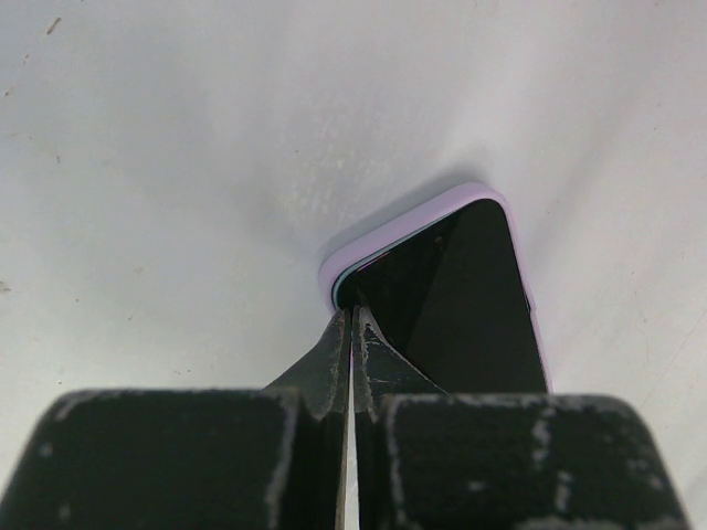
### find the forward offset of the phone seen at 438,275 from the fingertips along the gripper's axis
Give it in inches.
0.6

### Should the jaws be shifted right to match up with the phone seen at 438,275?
Yes

